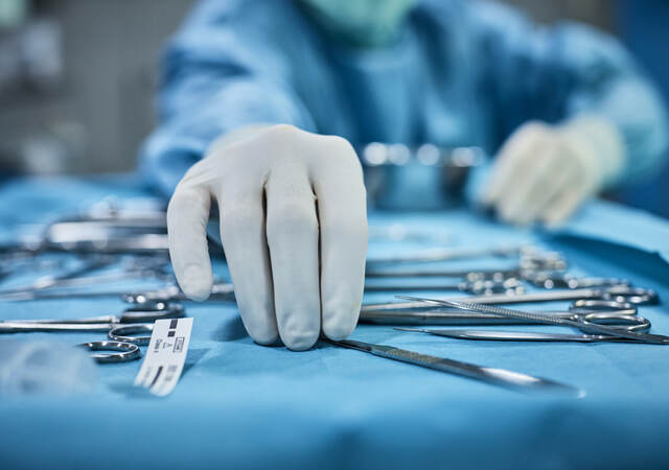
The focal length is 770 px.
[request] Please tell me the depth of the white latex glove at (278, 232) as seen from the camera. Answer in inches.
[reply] It's about 14.0in away.
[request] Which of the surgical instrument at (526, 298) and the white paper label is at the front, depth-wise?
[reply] That's the white paper label.
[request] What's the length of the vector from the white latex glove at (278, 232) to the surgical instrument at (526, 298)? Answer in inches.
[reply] I get 6.0in.
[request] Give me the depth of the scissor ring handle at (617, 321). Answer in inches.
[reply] 15.1in, roughly.
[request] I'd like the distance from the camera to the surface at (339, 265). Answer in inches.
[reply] Depth: 14.0in.
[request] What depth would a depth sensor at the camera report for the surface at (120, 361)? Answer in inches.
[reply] Approximately 13.6in.
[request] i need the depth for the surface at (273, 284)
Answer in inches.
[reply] The camera is 14.5in from the surface at (273, 284).
